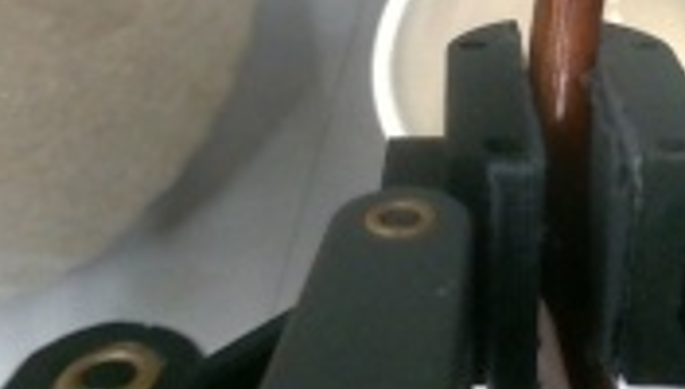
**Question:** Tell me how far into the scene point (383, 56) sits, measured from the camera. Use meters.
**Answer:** 0.149 meters.

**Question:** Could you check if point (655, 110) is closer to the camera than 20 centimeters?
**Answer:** Yes.

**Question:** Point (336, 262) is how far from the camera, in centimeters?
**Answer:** 7.5 centimeters.

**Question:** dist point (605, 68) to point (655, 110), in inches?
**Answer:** 0.5 inches.

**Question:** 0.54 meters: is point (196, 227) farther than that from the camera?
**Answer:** No.

